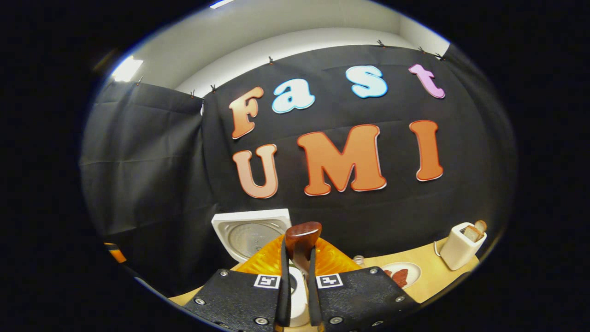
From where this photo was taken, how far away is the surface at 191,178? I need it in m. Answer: Approximately 0.771 metres.
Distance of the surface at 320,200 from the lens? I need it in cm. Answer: Approximately 63.8 centimetres.
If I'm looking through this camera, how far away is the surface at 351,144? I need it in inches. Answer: Approximately 22.6 inches.
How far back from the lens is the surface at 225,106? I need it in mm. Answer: Approximately 843 millimetres.
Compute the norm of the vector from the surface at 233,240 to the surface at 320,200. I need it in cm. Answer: Approximately 41.2 centimetres.
